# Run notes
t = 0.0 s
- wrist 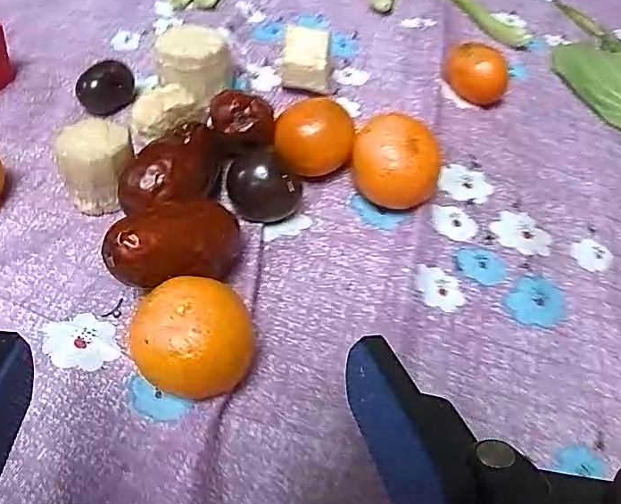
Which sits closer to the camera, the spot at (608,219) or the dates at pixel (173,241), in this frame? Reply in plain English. I'd say the dates at pixel (173,241).
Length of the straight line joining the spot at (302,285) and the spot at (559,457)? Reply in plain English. roughly 10.8 cm
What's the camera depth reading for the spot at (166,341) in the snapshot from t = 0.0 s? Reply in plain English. 14.2 cm from the camera.
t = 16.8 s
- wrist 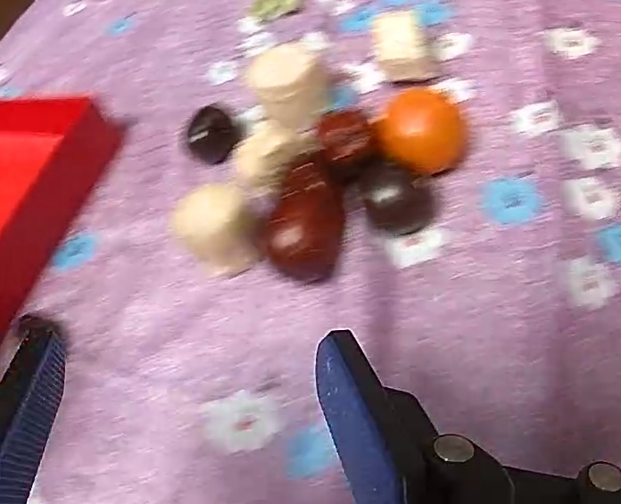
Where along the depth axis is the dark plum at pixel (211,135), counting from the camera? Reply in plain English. 24.3 cm or so.
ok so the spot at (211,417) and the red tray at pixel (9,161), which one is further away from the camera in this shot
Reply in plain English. The red tray at pixel (9,161) lies farther out.
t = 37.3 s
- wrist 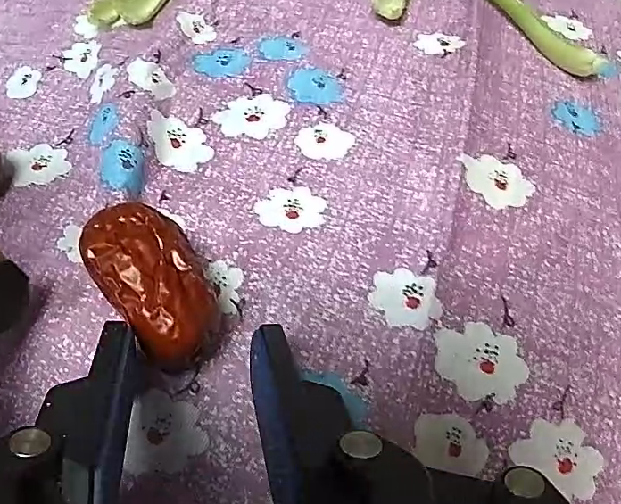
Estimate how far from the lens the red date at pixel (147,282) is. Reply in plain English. I'd say 12.2 cm.
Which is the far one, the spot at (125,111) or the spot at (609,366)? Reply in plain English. The spot at (125,111) sits farther back.
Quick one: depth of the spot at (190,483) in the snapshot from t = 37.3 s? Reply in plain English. About 11.8 cm from the camera.
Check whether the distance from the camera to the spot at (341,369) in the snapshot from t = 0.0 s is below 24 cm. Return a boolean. True
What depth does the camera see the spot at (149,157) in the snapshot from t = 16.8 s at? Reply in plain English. 27.2 cm.
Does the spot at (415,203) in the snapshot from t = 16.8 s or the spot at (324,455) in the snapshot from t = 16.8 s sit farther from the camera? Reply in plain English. I'd go with the spot at (415,203) in the snapshot from t = 16.8 s.
